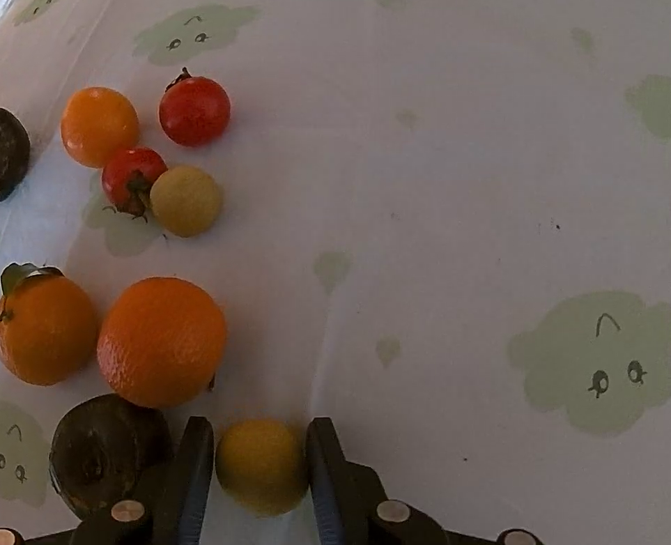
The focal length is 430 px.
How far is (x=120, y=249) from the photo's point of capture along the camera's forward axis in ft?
0.508

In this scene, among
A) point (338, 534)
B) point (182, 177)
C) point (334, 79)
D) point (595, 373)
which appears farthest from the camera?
point (334, 79)

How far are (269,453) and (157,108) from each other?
15.4 centimetres

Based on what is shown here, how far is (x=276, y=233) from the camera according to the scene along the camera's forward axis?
0.475 ft

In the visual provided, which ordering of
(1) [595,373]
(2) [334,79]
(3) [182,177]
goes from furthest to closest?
(2) [334,79], (3) [182,177], (1) [595,373]

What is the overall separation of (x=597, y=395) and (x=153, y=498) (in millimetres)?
128

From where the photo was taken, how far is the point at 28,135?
0.618ft

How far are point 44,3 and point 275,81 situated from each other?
0.262 m

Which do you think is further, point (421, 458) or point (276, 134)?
point (276, 134)

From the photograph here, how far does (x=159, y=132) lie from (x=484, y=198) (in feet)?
0.438

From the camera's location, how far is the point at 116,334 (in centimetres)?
10.8

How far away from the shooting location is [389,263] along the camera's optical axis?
136 millimetres

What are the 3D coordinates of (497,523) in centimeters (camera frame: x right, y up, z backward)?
(5.2, -7.2, -10.7)

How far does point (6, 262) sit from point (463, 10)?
246mm

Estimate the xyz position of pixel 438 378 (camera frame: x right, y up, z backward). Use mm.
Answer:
(31, -31, -123)

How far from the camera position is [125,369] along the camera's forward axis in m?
0.107

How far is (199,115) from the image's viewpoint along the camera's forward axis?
148 mm

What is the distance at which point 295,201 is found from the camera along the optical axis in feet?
0.483

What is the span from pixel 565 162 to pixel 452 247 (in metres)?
0.057

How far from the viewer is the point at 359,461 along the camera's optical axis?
119mm

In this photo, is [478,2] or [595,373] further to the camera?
[478,2]

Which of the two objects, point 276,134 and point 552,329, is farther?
point 276,134

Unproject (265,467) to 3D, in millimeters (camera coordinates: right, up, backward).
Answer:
(-18, -53, -106)
